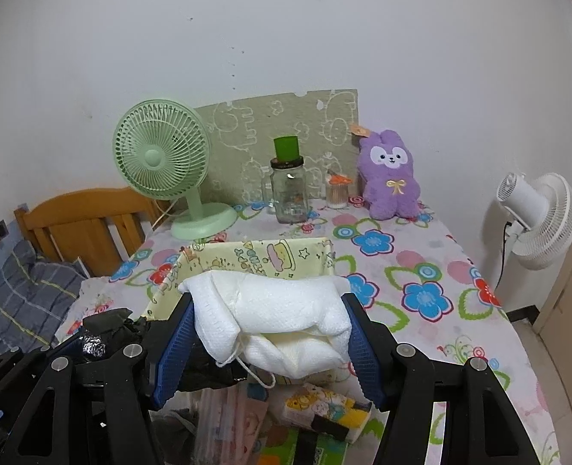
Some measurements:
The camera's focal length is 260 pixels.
Depth-wise, the spot at (100, 43) or the green tissue pack seen at (305, 456): which comes first? Use a full sentence. The green tissue pack seen at (305, 456) is nearer the lens.
farther from camera: the worktop seen at (421, 276) than the folded white cloth seen at (271, 323)? Return a boolean. True
Please report the distance between the lens and the spot at (208, 307). Tell me briefly. Somewhere near 10.2 cm.
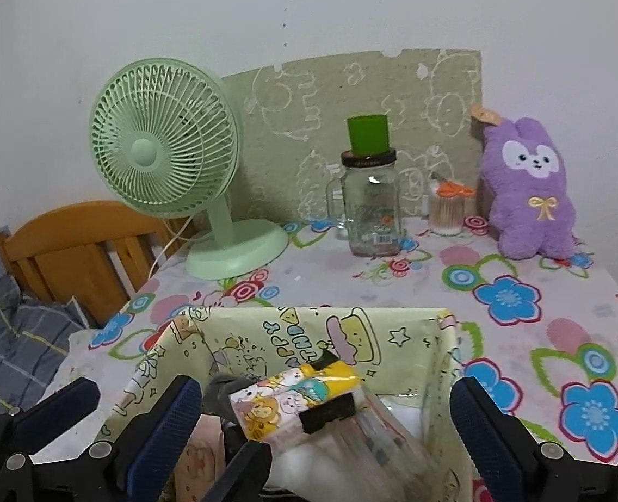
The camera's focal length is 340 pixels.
Depth-wise, the yellow cartoon tissue pack seen at (295, 395) or the cotton-swab jar seen at (446, 211): which comes first? Tell me briefly. The yellow cartoon tissue pack is nearer the lens.
farther from camera: the spot at (458, 309) than the spot at (300, 399)? Return a boolean. True
Please report the distance between the lens and the purple plush rabbit seen at (529, 192). Tell me briefly. Somewhere near 37.1 cm.
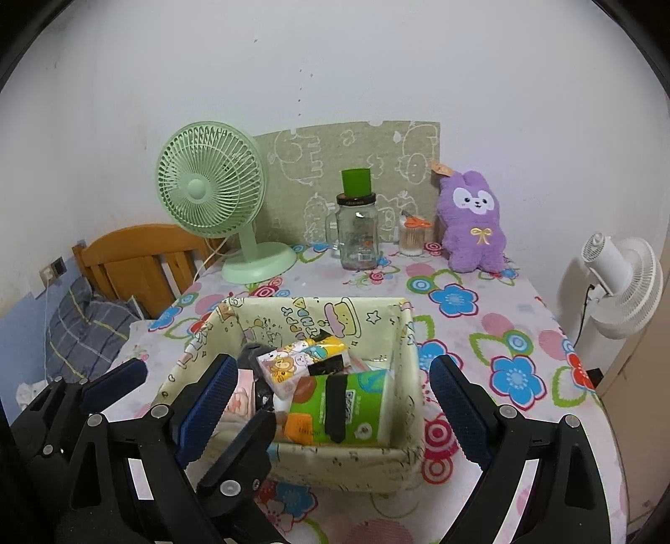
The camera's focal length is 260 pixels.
Depth-wise, the cream fabric basket seen at (335, 465) or the cartoon tissue pack seen at (293, 364): which comes first? Tell me briefly. The cream fabric basket is nearer the lens.
farther from camera: the green wipes pack seen at (356, 406) than the spot at (511, 232)? Return a boolean. False
Please report the distance between the lens and the purple plush bunny seen at (474, 226). Tell me briefly. Somewhere near 42.0 cm.
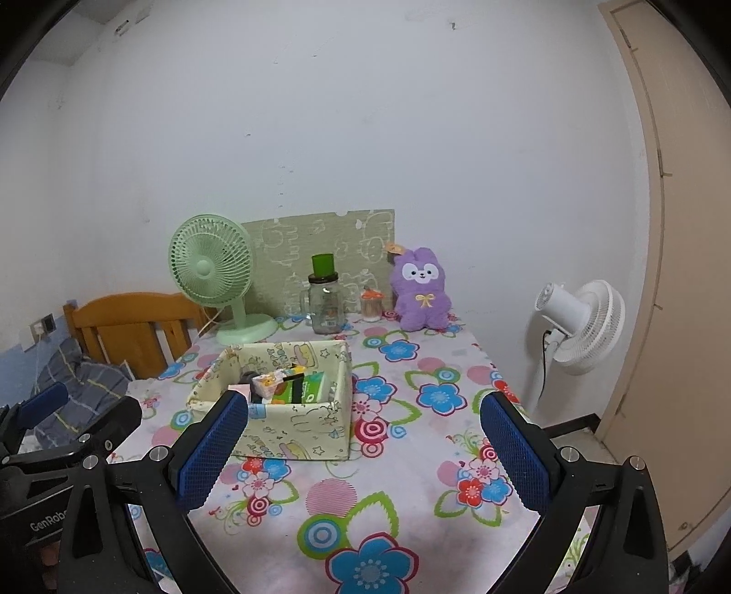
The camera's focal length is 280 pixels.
Depth-wise, the cream fabric storage box seen at (293, 434) or the purple plush bunny seen at (421, 290): which comes first? Tell me briefly. The cream fabric storage box is nearer the lens.
farther from camera: the spot at (209, 301) than the spot at (242, 193)? Return a boolean. False
Please report the distance between the lens and the spot at (518, 532). Tell me briefly. Somewhere near 18.9 cm.
